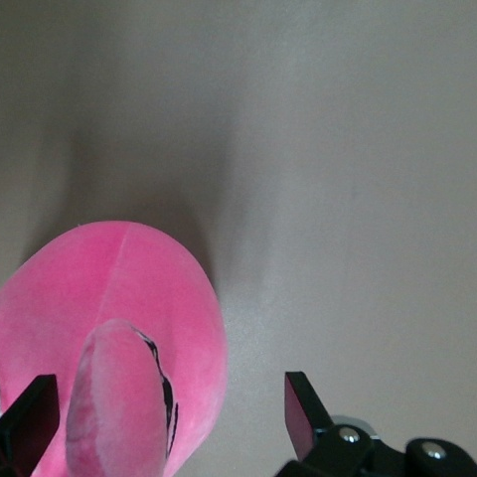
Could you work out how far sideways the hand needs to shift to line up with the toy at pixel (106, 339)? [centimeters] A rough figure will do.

Left by 2 cm

